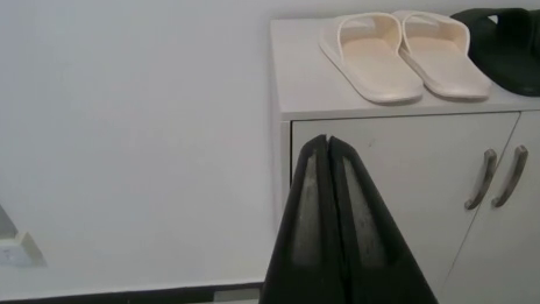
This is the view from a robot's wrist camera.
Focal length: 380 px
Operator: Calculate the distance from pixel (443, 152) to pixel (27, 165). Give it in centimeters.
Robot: 62.6 cm
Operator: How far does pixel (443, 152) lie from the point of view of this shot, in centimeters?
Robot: 36.3 cm
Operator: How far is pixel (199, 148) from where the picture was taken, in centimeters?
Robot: 63.8 cm
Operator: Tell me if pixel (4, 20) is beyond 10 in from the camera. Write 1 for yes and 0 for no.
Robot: 1
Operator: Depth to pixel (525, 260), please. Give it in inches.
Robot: 18.9 in
